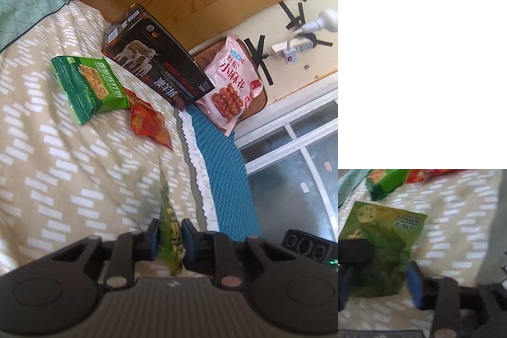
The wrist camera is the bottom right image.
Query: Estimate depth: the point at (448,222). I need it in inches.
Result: Around 7.4 in.
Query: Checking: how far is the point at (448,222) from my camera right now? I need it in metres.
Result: Around 0.189 m.
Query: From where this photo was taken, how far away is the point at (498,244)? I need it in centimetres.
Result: Around 14.7 cm.
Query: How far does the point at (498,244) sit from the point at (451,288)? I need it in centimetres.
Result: Around 7.1 cm.
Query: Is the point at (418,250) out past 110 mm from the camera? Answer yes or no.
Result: Yes.
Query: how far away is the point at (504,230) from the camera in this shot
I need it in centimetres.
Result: Around 15.1 cm.
